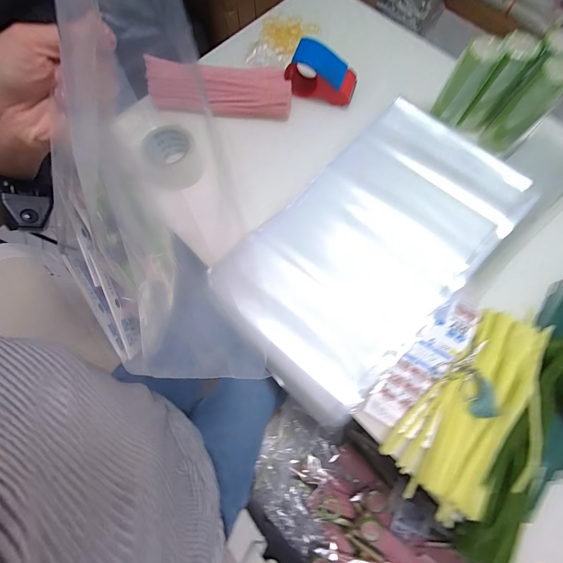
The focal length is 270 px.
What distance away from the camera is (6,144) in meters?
0.207

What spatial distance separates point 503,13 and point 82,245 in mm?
2346

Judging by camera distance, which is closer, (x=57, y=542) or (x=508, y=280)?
(x=57, y=542)

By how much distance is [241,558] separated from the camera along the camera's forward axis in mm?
546

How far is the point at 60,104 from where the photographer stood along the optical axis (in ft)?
0.685

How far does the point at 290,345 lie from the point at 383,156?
424 millimetres

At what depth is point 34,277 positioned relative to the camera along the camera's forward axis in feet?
2.301

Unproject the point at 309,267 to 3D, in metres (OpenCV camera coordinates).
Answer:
(0.053, -0.026, 0.503)

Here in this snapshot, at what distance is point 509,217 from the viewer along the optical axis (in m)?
0.505

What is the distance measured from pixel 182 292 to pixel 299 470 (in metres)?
0.742

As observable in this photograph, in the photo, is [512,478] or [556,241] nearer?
[512,478]

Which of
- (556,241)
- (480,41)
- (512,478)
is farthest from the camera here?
(556,241)

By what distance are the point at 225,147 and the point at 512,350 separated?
0.708 metres

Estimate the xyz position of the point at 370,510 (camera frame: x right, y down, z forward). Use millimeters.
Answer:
(257, 659, 779)

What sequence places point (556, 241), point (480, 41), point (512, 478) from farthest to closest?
point (556, 241) > point (480, 41) > point (512, 478)

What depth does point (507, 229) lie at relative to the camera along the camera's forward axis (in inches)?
19.68

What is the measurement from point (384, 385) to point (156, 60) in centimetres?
80.0

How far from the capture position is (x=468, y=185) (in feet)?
1.764

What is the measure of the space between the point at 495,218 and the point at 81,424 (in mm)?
682

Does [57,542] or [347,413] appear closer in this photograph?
[57,542]

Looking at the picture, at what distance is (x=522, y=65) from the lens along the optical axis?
1.565 ft

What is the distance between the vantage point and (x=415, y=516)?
2.671 feet

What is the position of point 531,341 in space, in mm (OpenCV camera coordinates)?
(401, 96, 433)
